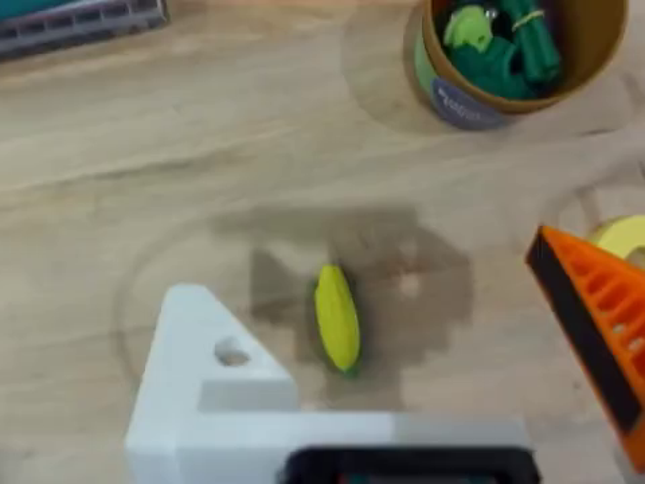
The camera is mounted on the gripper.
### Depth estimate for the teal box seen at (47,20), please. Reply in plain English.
Approximately 16.5 inches.

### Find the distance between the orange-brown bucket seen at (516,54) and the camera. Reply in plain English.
Approximately 16.3 inches.

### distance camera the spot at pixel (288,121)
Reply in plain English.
18.1 inches, roughly.

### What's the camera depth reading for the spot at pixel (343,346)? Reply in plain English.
Looks like 15.5 inches.

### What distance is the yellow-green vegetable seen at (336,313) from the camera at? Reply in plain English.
15.8 inches from the camera.

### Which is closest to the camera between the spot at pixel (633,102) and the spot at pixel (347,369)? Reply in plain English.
Looks like the spot at pixel (347,369).

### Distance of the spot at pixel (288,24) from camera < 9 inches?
No.

